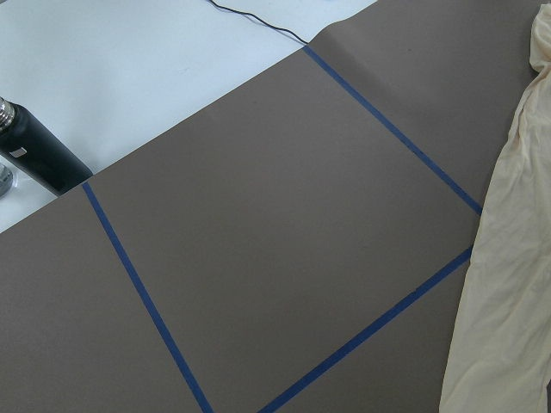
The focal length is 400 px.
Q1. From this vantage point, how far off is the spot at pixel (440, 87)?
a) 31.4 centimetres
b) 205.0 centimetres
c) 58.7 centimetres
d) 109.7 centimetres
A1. c

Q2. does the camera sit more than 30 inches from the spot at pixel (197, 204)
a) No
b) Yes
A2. a

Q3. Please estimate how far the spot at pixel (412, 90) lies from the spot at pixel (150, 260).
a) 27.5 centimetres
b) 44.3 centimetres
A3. b

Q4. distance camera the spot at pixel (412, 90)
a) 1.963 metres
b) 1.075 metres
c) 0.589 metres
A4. c

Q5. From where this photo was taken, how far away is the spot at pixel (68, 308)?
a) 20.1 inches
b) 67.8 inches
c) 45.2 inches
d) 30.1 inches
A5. a

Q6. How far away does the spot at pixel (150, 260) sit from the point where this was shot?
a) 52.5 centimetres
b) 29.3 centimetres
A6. a

